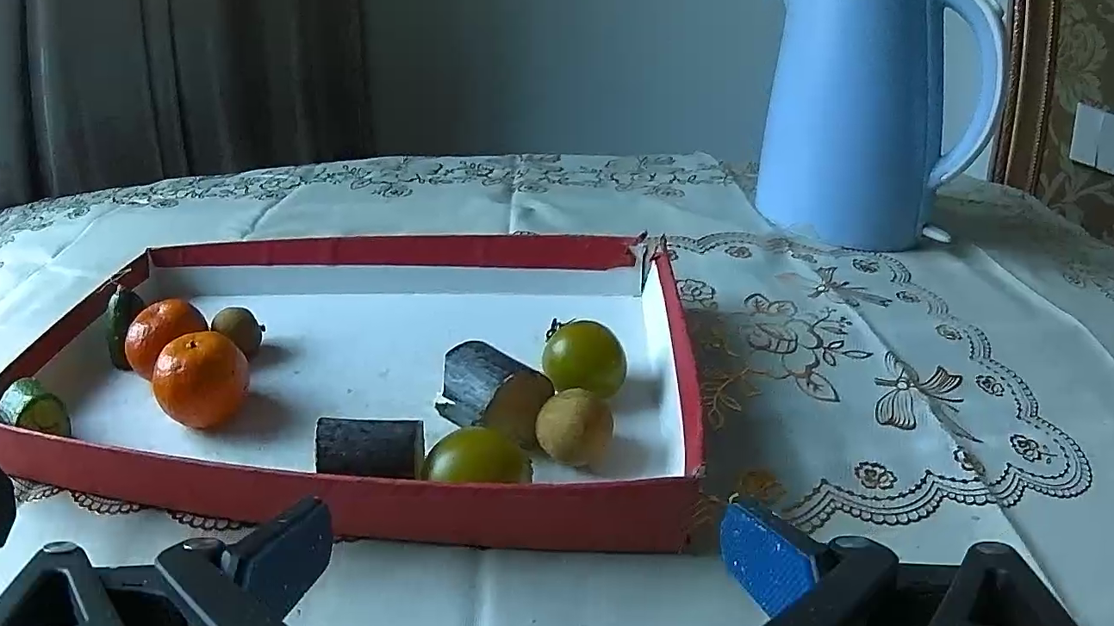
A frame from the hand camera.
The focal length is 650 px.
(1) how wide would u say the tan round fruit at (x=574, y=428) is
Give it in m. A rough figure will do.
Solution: 0.03m
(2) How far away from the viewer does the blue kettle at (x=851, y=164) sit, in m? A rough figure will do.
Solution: 0.43m
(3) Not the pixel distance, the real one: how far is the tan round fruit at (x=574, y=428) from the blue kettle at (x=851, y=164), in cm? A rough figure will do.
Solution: 34cm
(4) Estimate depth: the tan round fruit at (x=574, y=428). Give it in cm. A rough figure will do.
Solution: 23cm
